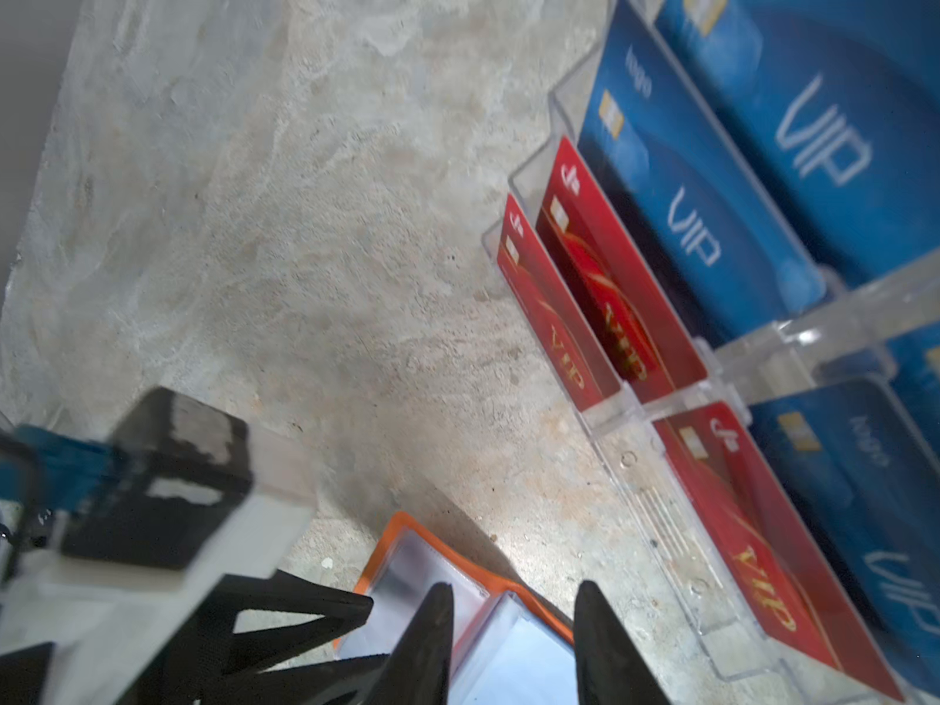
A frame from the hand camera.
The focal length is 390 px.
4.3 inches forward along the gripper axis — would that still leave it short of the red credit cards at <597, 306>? No
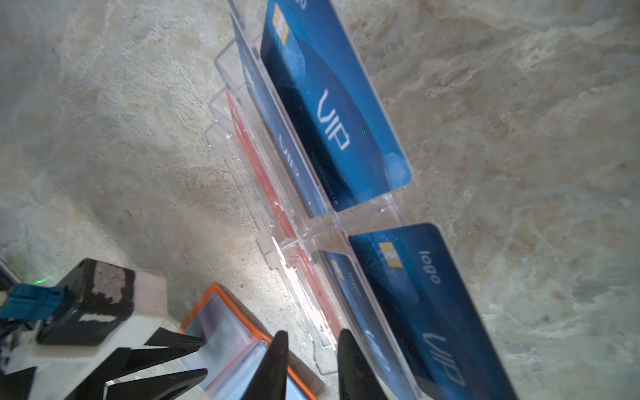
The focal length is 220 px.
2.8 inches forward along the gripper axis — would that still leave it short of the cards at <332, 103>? No
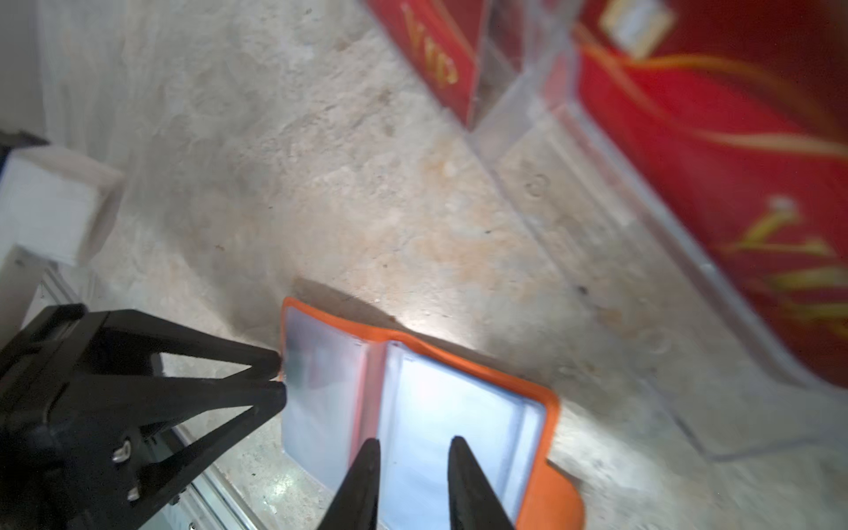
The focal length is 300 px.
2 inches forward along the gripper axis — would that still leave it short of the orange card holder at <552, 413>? No
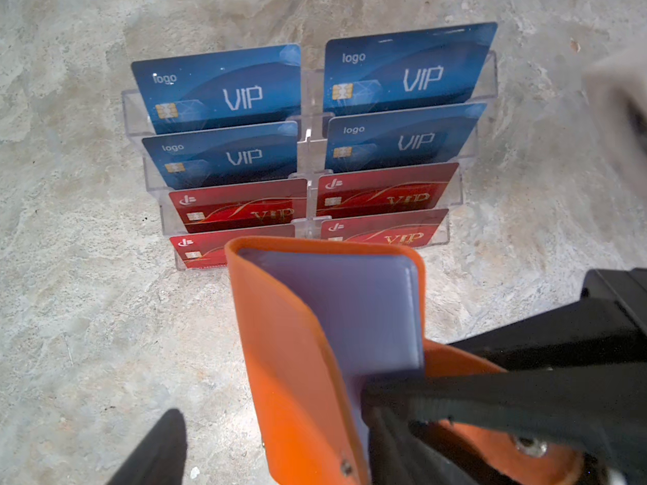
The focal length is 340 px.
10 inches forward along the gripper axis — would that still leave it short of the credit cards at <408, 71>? No
